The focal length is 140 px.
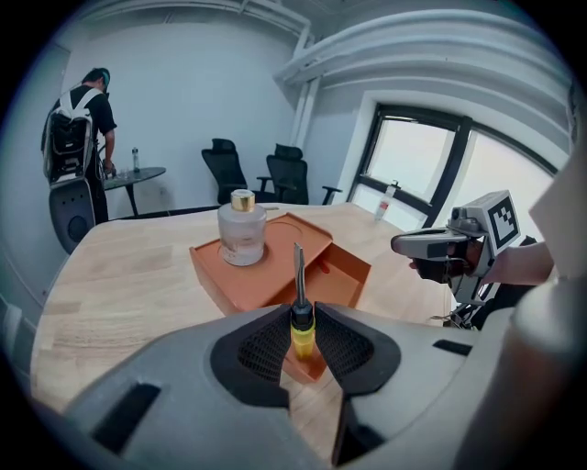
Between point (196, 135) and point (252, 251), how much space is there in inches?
78.01

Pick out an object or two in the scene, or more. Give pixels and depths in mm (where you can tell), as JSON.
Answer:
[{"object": "backpack", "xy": [78, 137]}, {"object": "screwdriver", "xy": [298, 309], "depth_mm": 99}]

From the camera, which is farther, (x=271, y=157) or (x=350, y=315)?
(x=271, y=157)

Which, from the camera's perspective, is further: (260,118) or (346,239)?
(260,118)

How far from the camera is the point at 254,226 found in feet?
0.550

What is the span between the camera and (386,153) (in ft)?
3.919

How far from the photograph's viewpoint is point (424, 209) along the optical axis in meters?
0.969

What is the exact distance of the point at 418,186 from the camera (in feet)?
3.312

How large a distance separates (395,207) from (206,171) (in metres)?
2.276

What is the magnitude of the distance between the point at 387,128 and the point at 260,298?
1846 millimetres

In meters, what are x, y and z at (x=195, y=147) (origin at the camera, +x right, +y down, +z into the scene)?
(-1.244, -1.086, 1.309)

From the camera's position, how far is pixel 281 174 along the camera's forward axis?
1.381 m

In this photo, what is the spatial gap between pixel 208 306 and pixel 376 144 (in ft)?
6.032

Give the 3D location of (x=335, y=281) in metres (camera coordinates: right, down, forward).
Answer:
(0.081, 0.098, 0.283)

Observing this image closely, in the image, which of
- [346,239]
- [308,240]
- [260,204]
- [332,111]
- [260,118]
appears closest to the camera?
[308,240]

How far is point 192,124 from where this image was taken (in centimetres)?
112.8

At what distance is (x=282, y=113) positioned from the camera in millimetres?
1587

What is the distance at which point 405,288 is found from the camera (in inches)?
12.08
